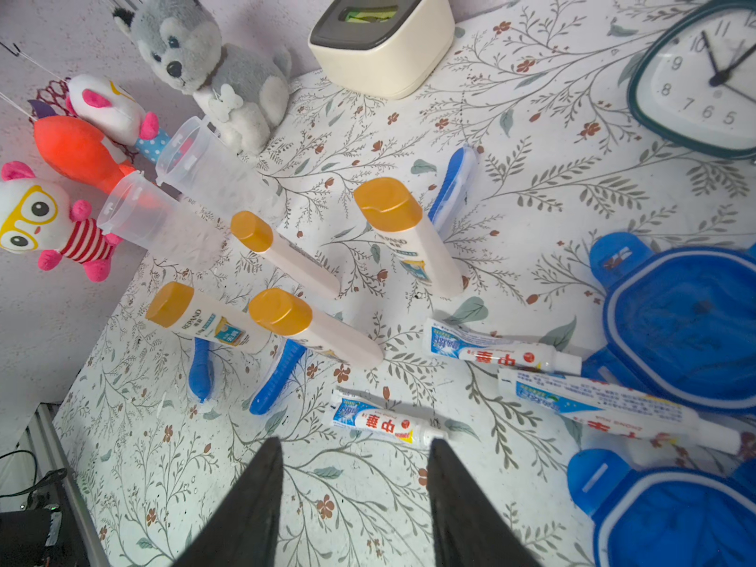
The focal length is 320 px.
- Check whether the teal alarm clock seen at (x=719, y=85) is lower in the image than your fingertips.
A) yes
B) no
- B) no
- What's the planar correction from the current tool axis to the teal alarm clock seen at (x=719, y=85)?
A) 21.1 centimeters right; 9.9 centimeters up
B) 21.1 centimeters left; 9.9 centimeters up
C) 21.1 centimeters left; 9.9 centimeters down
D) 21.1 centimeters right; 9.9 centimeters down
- A) 21.1 centimeters right; 9.9 centimeters up
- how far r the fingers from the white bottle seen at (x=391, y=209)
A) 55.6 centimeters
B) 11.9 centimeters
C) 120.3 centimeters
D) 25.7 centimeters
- B) 11.9 centimeters
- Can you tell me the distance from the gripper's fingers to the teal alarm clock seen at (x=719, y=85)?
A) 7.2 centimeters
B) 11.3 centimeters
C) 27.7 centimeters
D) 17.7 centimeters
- C) 27.7 centimeters
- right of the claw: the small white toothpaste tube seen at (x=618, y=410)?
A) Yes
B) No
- A) Yes
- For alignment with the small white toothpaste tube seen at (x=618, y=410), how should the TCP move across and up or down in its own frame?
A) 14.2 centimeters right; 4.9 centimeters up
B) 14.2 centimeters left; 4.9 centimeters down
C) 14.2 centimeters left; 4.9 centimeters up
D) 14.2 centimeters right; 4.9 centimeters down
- D) 14.2 centimeters right; 4.9 centimeters down
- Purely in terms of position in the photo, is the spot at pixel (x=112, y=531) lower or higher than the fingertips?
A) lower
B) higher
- A) lower
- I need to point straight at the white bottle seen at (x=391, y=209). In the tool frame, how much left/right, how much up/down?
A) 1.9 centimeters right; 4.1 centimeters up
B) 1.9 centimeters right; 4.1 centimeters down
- A) 1.9 centimeters right; 4.1 centimeters up
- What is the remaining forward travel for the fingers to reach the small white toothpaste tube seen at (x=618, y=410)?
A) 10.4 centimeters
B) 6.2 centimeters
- B) 6.2 centimeters
